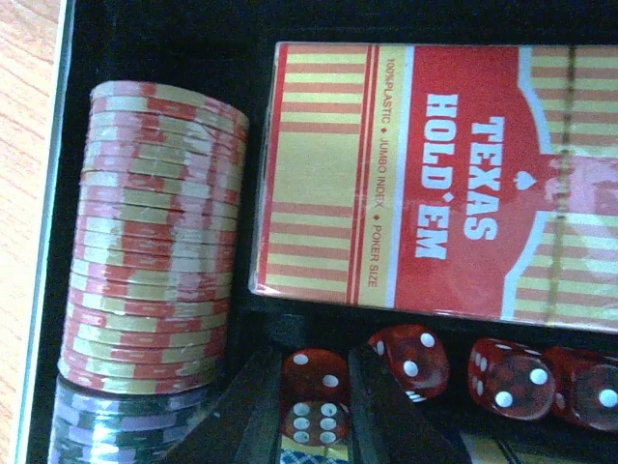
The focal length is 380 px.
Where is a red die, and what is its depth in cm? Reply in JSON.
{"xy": [586, 376], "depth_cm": 8.8}
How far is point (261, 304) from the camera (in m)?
0.10
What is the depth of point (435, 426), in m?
0.09
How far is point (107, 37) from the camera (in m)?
0.10
